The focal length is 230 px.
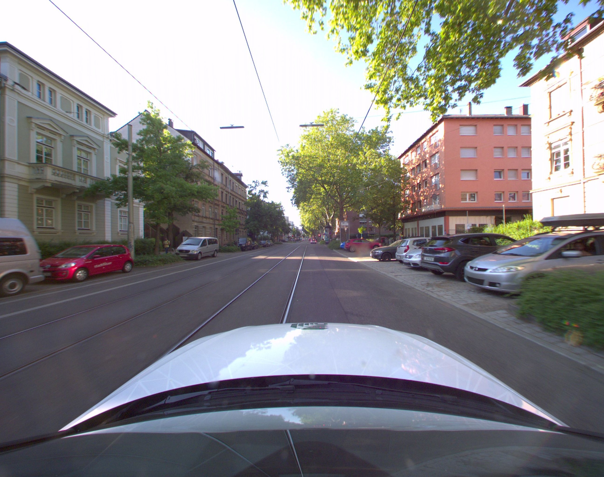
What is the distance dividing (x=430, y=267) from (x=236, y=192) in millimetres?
47198

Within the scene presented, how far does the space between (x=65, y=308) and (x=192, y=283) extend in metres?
3.12

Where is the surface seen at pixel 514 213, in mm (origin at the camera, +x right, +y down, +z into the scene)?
(26400, -2976, 28675)

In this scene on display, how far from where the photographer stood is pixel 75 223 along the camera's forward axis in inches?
602

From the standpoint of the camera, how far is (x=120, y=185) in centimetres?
1368

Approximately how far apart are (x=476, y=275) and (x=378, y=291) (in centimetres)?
256

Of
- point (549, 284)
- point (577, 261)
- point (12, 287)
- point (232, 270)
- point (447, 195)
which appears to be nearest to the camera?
point (549, 284)

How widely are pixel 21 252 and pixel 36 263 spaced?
21.4 inches

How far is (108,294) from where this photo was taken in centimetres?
663

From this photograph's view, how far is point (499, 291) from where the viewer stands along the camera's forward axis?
5.50m

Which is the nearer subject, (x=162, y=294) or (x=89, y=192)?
(x=162, y=294)

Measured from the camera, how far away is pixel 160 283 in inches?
316

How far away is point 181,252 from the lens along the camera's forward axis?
1812 centimetres

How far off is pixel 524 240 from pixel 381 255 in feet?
28.5

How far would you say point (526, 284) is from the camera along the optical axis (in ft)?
14.0

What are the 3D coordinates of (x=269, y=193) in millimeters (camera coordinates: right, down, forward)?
(-7816, -9080, 47868)

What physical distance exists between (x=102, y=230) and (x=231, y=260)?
10.3m

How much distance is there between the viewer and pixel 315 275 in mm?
9347

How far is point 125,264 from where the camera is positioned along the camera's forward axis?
11691 mm

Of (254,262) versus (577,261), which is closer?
(577,261)

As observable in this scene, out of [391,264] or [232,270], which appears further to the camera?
[391,264]

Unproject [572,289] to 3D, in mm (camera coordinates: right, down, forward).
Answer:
(4098, 793, 3472)

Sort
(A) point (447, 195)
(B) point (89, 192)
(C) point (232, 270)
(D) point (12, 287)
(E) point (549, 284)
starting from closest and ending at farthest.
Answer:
1. (E) point (549, 284)
2. (D) point (12, 287)
3. (C) point (232, 270)
4. (B) point (89, 192)
5. (A) point (447, 195)
